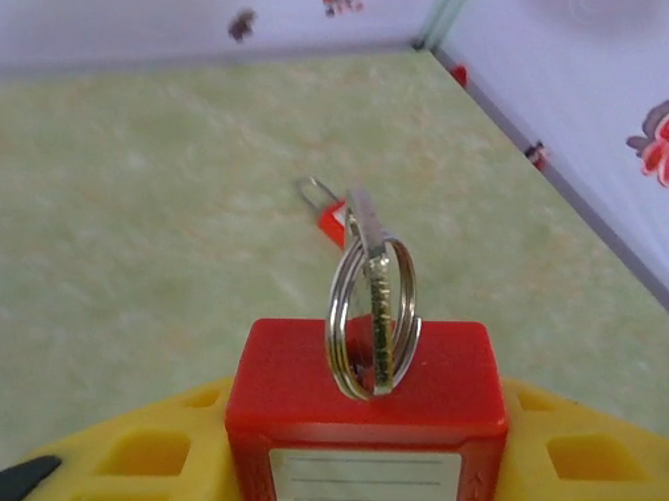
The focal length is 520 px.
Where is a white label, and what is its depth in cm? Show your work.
Position in the image: (327, 489)
Edge pixels: (276, 489), (456, 489)
Apparent span = 456 - 276 = 180 px
Actual span ~ 2.6 cm
Depth = focal length * actual span / apparent span = 520 * 2.6 / 180 = 7.5 cm
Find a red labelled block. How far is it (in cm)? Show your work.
Position in the image: (409, 458)
Edge pixels: (226, 424), (507, 424)
Apparent span = 507 - 226 = 281 px
Actual span ~ 3.8 cm
Depth = focal length * actual span / apparent span = 520 * 3.8 / 281 = 7.0 cm
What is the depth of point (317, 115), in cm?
58.2
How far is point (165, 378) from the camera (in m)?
0.35
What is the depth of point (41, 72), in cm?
48.1
